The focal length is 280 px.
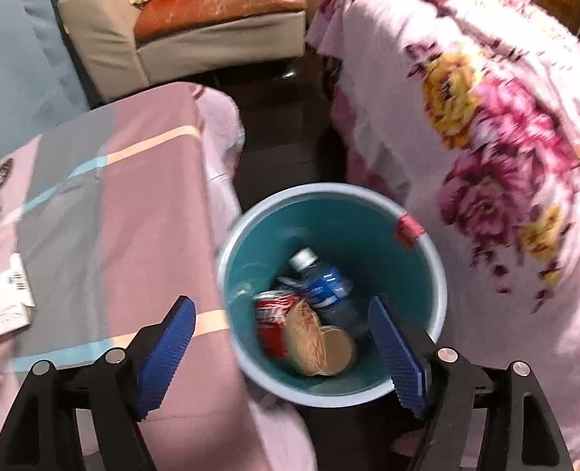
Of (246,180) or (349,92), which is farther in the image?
(246,180)

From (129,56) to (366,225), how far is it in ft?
3.422

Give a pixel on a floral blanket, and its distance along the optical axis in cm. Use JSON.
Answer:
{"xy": [492, 138], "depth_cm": 22.0}

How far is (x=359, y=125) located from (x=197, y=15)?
751 millimetres

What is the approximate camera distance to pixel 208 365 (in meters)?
0.185

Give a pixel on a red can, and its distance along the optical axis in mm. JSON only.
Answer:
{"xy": [270, 321], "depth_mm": 378}

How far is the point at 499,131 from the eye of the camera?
21.5 centimetres

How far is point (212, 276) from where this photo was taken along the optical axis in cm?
21.7

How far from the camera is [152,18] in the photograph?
0.712 m

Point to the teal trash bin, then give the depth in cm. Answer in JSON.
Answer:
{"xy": [378, 230], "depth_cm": 33.2}

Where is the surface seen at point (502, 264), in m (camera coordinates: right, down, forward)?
(0.220, 0.032, 0.229)

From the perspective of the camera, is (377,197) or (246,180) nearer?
(377,197)

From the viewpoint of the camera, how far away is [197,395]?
0.174 meters

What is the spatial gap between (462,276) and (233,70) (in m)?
1.155

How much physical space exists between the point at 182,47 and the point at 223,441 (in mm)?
1117

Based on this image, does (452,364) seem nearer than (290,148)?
Yes

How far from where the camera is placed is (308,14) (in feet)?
2.962

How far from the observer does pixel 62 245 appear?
0.224 metres

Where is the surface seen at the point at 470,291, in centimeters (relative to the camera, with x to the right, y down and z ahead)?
(21.5, 6.8, 28.1)

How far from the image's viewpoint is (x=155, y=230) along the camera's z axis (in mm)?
232

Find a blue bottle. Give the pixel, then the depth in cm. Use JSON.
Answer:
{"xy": [327, 289], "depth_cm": 38.9}
